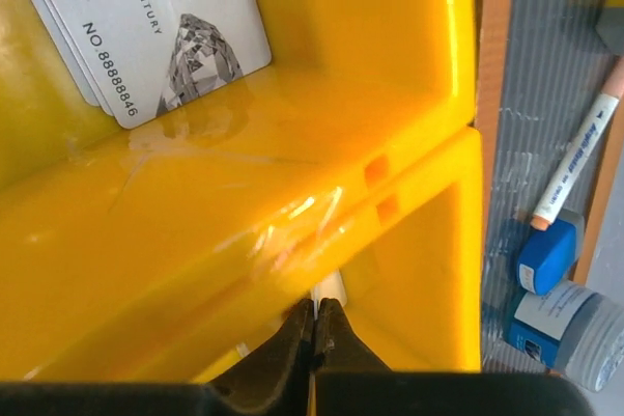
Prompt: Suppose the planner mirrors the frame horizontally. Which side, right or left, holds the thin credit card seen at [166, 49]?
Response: right

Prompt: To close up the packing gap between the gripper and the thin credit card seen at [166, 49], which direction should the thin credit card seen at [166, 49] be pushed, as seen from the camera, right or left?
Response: right

